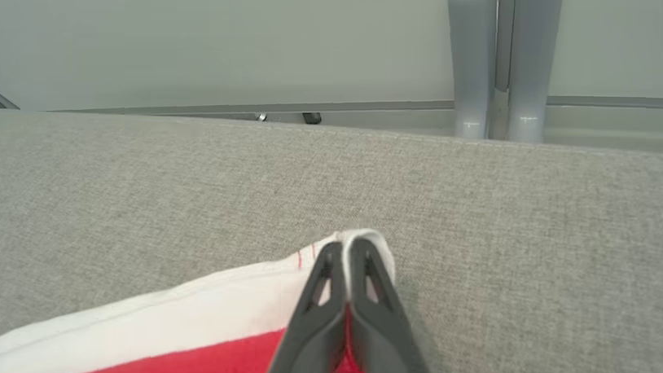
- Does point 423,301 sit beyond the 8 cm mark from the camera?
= yes
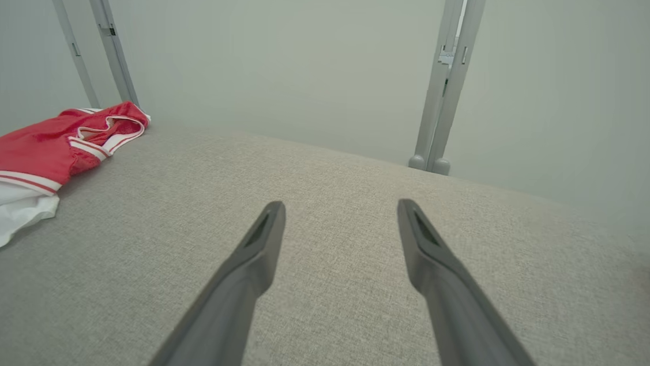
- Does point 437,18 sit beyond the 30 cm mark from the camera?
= yes
